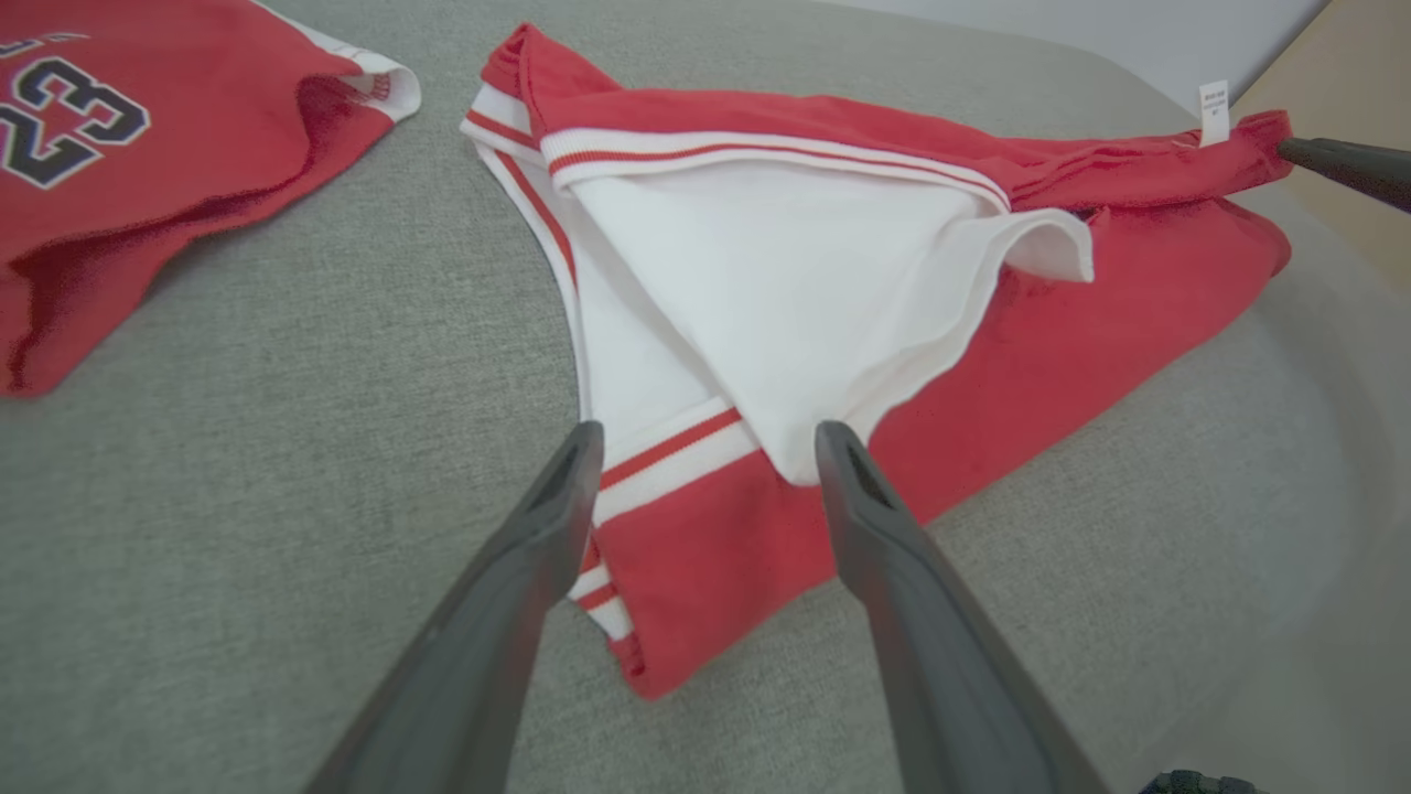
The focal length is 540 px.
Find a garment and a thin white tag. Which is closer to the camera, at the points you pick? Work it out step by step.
Garment: at (189, 108), depth ≈ 14.3 cm
Thin white tag: at (1217, 108), depth ≈ 26.9 cm
Depths: 14.3 < 26.9
Closer to the camera: garment
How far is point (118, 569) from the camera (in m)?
0.10
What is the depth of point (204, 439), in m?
0.11
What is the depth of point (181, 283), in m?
0.13
